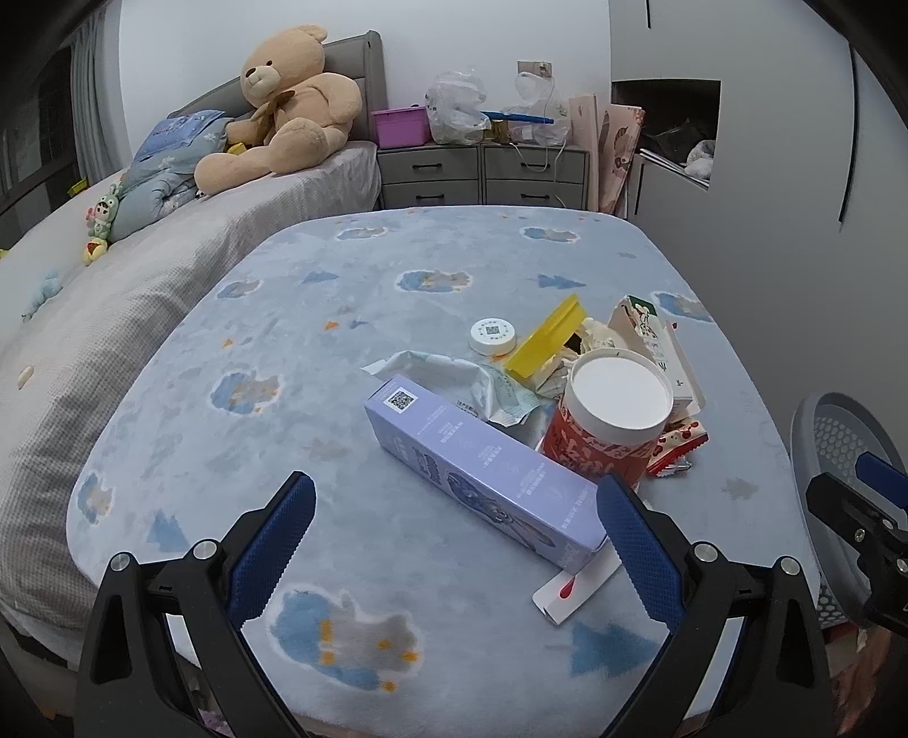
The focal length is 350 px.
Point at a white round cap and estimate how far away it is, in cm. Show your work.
Position in the image: (492, 336)
Edge pixels: (470, 338), (515, 338)
Apparent size = 515 - 470 = 45 px
Actual size ≈ 3.8 cm
Depth = focal length × actual size / apparent size = 350 × 3.8 / 45 = 29.6 cm
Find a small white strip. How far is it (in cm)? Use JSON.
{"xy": [574, 591], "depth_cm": 14.6}
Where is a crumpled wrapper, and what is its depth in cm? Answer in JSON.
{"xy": [454, 381], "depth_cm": 21.4}
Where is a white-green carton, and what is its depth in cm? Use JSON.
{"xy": [653, 335], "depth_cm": 21.3}
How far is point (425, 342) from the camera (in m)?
0.307
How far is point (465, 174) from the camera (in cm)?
133.1
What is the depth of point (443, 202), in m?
1.436
